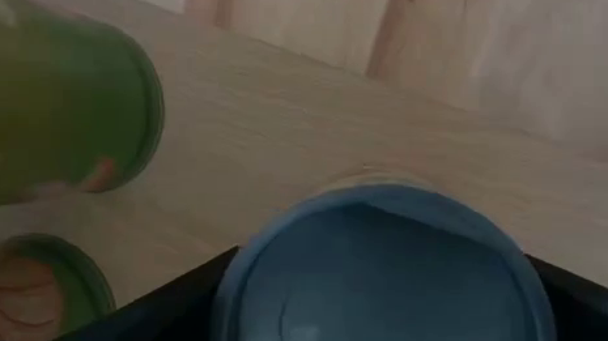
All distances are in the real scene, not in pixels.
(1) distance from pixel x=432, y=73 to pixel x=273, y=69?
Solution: 7.9 cm.
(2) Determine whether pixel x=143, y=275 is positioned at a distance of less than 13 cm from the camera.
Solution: No.
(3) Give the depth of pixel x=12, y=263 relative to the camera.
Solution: 15.8 cm.
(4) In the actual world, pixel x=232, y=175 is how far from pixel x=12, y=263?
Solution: 8.2 cm.
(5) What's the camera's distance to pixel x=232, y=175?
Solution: 16.9 cm.
